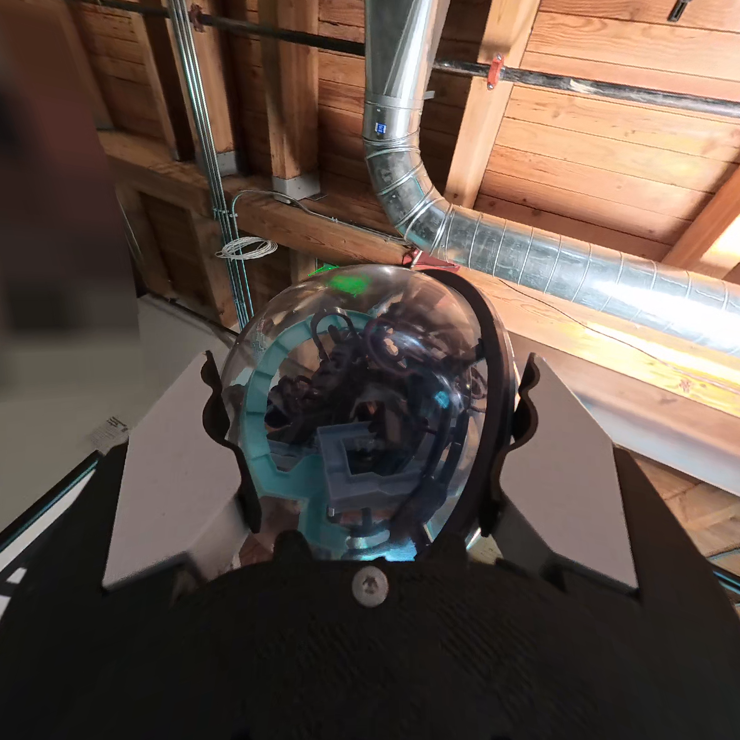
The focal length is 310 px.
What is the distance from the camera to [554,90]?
158.5 cm

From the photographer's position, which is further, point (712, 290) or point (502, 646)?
point (712, 290)

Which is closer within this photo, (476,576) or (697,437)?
(476,576)

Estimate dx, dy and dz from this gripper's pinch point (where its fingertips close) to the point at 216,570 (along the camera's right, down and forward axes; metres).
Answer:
(-0.032, 0.056, -0.088)

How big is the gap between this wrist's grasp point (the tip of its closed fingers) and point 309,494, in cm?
7.5

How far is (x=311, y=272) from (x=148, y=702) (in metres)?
3.11

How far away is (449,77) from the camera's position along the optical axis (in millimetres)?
1737

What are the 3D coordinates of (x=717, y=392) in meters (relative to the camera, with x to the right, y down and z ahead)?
(1.728, 0.114, 1.543)

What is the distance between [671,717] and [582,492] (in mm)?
34

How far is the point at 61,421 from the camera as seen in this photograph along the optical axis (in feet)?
9.24

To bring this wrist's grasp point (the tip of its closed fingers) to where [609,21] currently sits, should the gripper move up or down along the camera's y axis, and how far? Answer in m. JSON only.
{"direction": "up", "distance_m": 1.541}

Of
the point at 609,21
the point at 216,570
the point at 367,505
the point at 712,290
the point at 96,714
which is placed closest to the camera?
the point at 96,714

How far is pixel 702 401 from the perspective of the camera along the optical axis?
1.59m

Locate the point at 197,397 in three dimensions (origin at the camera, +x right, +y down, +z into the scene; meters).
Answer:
(-0.053, 0.009, 0.095)

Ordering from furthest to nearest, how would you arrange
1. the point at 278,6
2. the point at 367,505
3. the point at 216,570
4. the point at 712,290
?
the point at 278,6 > the point at 712,290 > the point at 367,505 > the point at 216,570

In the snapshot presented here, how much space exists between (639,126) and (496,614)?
7.639 ft

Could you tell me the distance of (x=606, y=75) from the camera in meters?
1.48

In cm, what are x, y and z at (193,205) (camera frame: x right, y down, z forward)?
(-140.4, -131.2, 247.3)

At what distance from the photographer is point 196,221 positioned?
2967 millimetres

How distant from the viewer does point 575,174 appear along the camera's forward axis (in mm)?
1739

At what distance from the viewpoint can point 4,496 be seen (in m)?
2.33

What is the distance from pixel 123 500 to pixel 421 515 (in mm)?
84

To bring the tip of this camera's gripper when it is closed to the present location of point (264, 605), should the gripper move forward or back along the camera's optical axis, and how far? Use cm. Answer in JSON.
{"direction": "back", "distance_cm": 10.5}

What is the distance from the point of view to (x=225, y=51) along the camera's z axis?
216.7cm

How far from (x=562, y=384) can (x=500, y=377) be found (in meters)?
0.02

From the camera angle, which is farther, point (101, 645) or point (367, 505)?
point (367, 505)

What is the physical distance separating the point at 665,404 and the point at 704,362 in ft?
0.97
